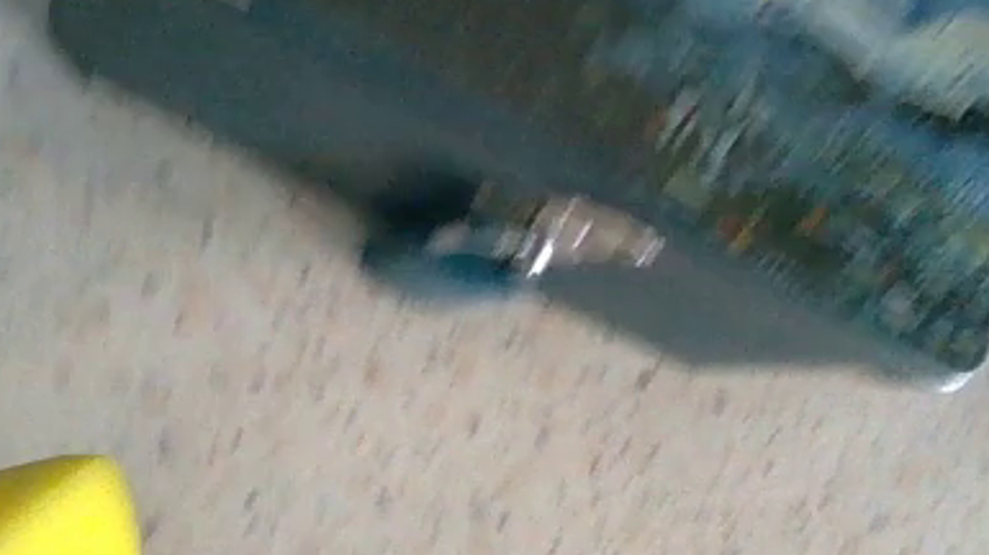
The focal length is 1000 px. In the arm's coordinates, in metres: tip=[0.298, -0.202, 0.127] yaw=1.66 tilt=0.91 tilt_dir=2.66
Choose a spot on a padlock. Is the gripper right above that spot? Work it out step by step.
Padlock: pixel (486, 240)
Spot straight below the gripper: (231, 459)
Error right in the image ≈ 0.029 m
Error up in the image ≈ 0.038 m
Image right, in the arm's axes = (cos(yaw), sin(yaw)) = (cos(1.66), sin(1.66)) = (-0.089, 0.996)
Image up, in the arm's axes = (-sin(yaw), cos(yaw)) = (-0.996, -0.089)
Move = error right × image right + error up × image up = 0.029 × (-0.089, 0.996) + 0.038 × (-0.996, -0.089) = (-0.040, 0.026) m
Target = tip + move = (0.298, -0.202) + (-0.040, 0.026) = (0.258, -0.176) m
Distance to move = √((-0.040)² + 0.026²) = 0.048 m
Lined up (within 0.02 m)? 0.048 ≥ 0.02, so no
